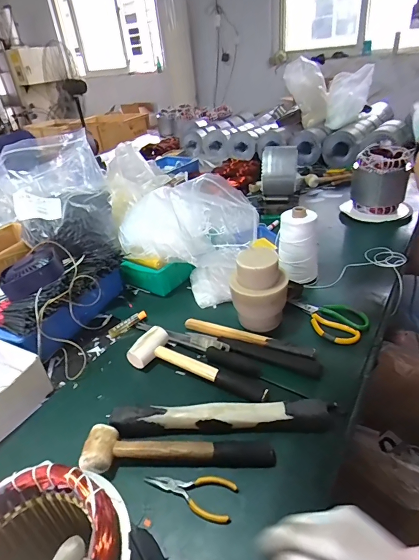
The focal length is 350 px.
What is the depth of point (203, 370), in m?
0.590
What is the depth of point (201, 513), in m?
0.449
